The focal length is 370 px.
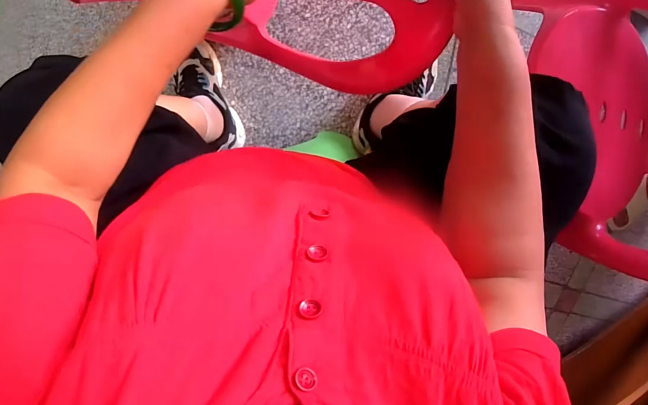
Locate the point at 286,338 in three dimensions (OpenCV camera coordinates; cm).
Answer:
(-1.6, 6.9, 17.7)

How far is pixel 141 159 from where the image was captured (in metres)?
0.380

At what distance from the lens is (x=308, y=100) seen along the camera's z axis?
0.726 m

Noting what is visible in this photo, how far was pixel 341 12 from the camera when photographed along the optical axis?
670mm

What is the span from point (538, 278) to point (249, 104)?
63.1 centimetres

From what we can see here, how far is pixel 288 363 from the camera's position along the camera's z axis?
6.54 inches

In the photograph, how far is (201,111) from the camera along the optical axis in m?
0.610

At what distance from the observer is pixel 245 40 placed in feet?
2.034

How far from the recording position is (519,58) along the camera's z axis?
24.5 cm

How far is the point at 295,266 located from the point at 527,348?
0.570 feet

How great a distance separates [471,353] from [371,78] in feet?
1.064

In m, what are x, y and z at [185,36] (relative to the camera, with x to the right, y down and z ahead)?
(-0.097, -0.123, 0.236)

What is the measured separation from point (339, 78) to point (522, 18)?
51.6cm

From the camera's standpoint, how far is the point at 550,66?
415 mm

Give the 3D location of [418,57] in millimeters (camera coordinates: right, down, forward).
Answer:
(103, -142, 346)

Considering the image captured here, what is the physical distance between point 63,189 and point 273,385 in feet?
0.596

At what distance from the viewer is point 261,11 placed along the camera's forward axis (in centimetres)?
57.8
